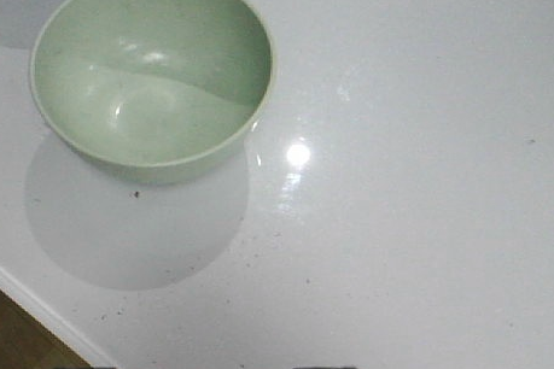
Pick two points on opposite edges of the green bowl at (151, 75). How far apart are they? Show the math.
Physical span ~ 12.8 cm
Opposite edges: (30, 80), (270, 80)
Span in the image = 270 - 30 = 240 px
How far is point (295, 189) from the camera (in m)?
0.360
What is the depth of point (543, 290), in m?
0.332
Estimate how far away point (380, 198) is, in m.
0.357
